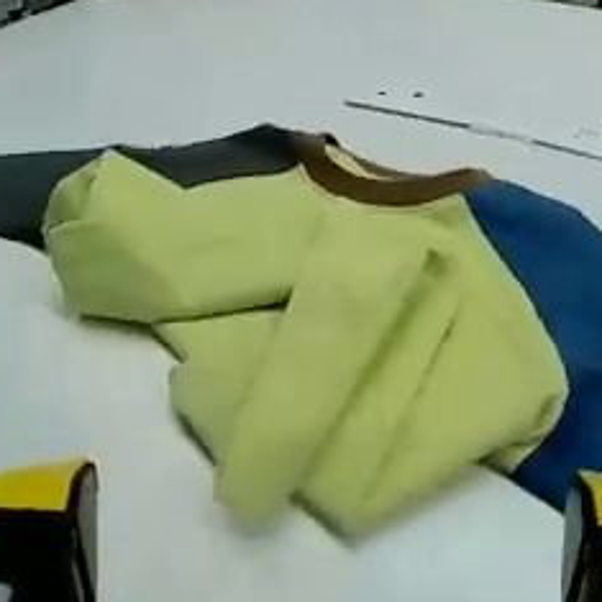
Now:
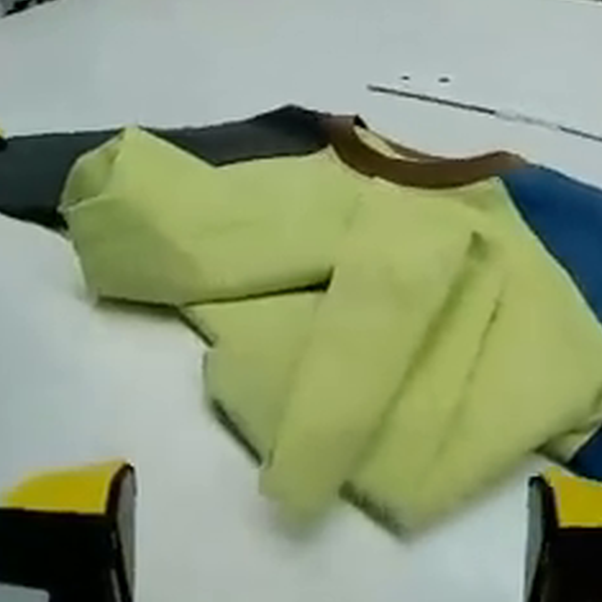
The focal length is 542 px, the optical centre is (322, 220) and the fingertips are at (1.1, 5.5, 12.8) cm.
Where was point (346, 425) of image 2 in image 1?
[296, 437]
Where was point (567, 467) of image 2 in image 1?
[510, 478]
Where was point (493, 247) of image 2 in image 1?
[450, 263]
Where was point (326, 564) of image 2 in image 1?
[278, 566]
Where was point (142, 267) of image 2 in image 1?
[117, 288]
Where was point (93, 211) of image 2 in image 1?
[72, 235]
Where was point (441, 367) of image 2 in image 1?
[391, 382]
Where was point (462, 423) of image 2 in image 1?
[408, 436]
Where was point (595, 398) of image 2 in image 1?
[539, 412]
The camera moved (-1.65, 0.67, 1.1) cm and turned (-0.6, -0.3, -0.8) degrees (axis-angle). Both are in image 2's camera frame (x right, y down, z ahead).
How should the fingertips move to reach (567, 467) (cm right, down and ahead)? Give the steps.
Match in image 1: (510, 478)
Lens distortion: too large to triangulate
Estimated depth ≈ 15.4 cm
Right of the camera ≈ 8.1 cm
Down from the camera ≈ 8.2 cm
Offset = (right, down, depth) - fingertips = (8.1, 8.2, 15.4) - (1.1, 5.5, 12.8) = (7.0, 2.7, 2.6) cm
Would closing now pinch that exact spot? no
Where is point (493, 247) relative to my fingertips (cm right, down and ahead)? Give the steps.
Match in image 1: (450, 263)
Lens distortion: too large to triangulate
Estimated depth ≈ 23.9 cm
Right of the camera ≈ 7.8 cm
Down from the camera ≈ 1.2 cm
Offset = (right, down, depth) - fingertips = (7.8, 1.2, 23.9) - (1.1, 5.5, 12.8) = (6.7, -4.3, 11.1) cm
Would closing now pinch that exact spot? no
